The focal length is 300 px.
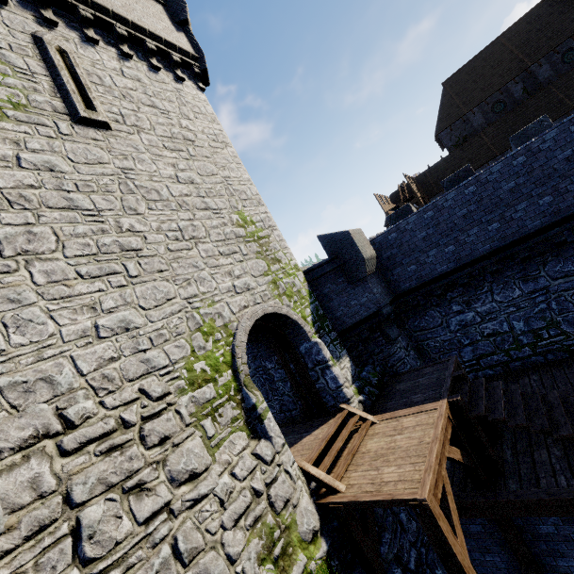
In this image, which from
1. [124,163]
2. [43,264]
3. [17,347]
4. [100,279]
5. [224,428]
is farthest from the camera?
[124,163]

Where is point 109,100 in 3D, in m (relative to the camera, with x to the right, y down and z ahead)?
(-4.66, -4.91, 7.84)

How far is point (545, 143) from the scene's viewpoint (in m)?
9.28

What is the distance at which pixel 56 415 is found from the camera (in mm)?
4272

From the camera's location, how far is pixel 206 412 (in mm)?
5946

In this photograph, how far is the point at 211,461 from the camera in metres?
5.59

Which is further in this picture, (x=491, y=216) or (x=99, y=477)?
(x=491, y=216)

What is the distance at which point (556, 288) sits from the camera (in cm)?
1025

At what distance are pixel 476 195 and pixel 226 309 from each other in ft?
30.8

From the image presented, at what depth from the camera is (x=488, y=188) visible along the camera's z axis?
10.3 metres

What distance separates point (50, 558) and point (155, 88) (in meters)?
11.3

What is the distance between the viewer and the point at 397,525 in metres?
7.21

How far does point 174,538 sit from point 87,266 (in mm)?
4636

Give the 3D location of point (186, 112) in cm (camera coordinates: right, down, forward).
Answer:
(-342, -592, 1013)

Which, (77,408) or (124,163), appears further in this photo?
(124,163)

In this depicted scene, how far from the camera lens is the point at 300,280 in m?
10.5

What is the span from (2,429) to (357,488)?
237 inches

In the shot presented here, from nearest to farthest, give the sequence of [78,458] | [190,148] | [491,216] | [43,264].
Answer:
1. [78,458]
2. [43,264]
3. [190,148]
4. [491,216]

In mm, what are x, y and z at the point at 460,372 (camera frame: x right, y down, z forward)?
(4967, 2453, 8709)

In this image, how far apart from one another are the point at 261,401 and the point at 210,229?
4.75 meters

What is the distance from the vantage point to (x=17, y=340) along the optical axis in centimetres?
436

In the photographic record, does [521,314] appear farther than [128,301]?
Yes

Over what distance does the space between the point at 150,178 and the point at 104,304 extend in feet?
12.4
